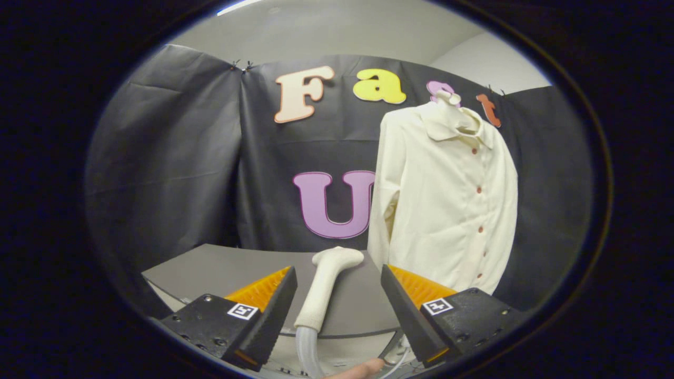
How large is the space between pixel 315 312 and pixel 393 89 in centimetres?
87.1

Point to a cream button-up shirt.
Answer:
[445,195]

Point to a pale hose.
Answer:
[307, 352]

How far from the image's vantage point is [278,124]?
22.76 inches

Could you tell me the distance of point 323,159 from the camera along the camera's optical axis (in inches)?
24.17

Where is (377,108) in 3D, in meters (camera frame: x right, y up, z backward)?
(0.147, 0.410, -0.602)

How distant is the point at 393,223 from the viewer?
0.296 metres

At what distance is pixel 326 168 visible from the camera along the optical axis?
62.0cm

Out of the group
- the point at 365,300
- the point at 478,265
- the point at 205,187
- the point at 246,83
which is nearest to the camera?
the point at 365,300

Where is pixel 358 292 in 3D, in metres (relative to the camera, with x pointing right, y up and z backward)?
(0.030, -0.187, -0.248)

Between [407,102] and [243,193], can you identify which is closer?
[243,193]

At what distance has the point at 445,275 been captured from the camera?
27.8 centimetres

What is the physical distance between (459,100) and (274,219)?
0.765m

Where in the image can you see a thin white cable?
(403,352)

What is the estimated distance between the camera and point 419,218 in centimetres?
28.5

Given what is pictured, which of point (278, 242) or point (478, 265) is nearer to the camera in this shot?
point (478, 265)

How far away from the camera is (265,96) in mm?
548

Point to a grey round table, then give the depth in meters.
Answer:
(210, 273), 0.258 meters

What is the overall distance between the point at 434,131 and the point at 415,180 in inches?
5.15

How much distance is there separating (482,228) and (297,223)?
0.624m

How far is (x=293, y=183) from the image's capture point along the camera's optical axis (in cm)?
63.3
